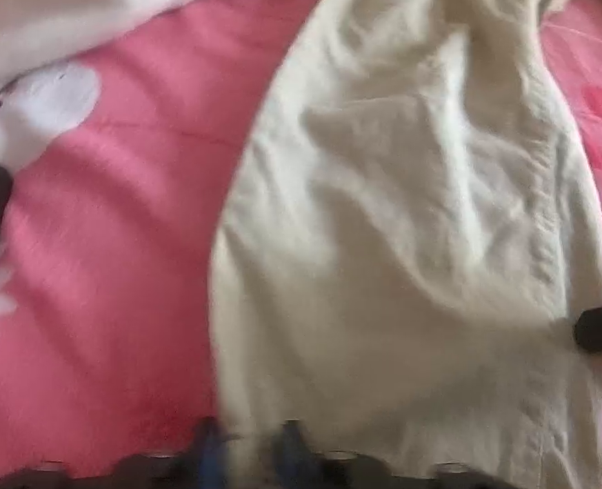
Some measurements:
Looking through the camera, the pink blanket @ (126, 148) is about 0.23m away.
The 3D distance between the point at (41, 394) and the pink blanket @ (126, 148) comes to 0.12m.
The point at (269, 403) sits 0.17m from the camera.
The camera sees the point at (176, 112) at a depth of 0.25m.
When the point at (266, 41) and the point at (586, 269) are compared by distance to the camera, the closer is the point at (586, 269).
